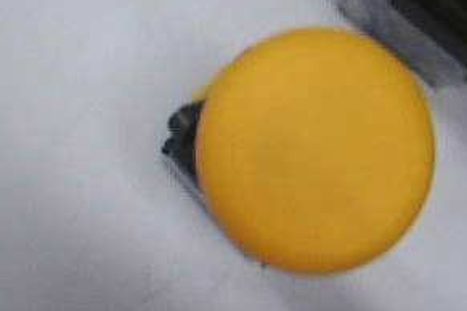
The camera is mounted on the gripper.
how wide would u say the yellow button near 316,143 is
(in meters) No need to be exact.
0.04 m
